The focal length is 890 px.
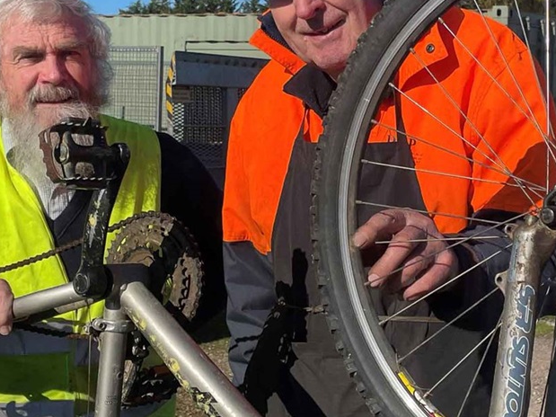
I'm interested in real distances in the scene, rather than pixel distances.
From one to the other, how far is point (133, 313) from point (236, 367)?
2.07 feet

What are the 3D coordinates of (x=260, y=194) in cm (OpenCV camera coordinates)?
(-4, -3, 209)

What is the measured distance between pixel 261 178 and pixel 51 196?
0.76 m

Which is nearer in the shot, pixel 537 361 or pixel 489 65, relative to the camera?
pixel 489 65

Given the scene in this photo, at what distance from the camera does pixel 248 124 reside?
2165 mm

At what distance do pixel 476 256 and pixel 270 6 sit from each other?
2.64 feet

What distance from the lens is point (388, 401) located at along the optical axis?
1597 mm

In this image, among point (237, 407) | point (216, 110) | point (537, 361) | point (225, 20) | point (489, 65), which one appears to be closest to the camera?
point (237, 407)

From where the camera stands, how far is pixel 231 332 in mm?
2232

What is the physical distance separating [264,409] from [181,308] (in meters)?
0.46

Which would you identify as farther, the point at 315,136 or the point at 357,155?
the point at 315,136

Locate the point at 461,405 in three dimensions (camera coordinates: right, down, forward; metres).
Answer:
(0.38, 0.41, 1.83)

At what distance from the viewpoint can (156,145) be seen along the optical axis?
267cm

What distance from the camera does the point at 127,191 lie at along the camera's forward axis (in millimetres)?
2540

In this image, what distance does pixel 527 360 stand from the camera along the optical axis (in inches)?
52.8

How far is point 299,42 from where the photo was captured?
2075mm

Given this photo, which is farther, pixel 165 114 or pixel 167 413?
pixel 165 114

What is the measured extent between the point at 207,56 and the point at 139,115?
122 cm

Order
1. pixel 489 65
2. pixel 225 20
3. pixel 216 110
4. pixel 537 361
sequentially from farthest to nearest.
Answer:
pixel 225 20
pixel 216 110
pixel 537 361
pixel 489 65

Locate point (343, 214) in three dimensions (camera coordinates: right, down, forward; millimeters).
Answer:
(124, 11, 1675)

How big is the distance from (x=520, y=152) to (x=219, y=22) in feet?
42.7

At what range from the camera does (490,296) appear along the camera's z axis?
1.88 m

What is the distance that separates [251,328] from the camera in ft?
7.11
